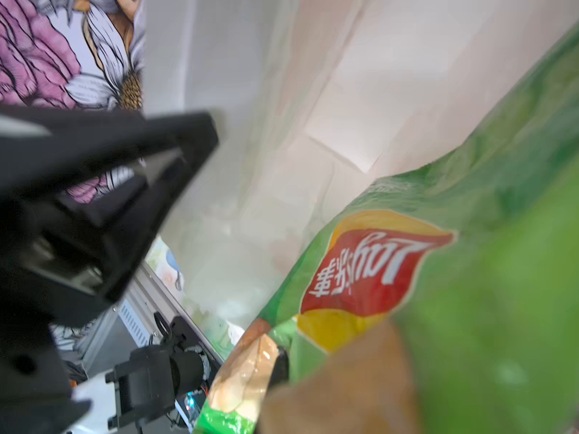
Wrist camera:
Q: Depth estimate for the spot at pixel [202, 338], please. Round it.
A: It's 0.44 m away.
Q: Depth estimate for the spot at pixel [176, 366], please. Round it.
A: It's 0.34 m away.
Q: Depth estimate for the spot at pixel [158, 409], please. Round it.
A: It's 0.29 m away.
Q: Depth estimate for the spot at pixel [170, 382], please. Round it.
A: It's 0.30 m away.
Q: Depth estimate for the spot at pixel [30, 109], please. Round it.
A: It's 0.07 m away.
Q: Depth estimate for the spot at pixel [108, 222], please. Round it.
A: It's 0.10 m away.
